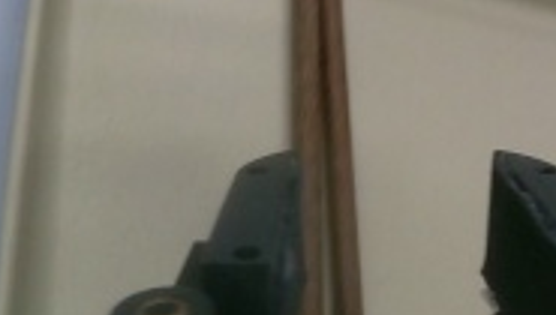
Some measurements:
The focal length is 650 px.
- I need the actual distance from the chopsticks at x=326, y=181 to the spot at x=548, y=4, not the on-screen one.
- I get 13.6 cm.
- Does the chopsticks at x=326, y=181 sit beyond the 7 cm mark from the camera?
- yes
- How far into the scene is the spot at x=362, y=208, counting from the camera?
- 17.0 cm.
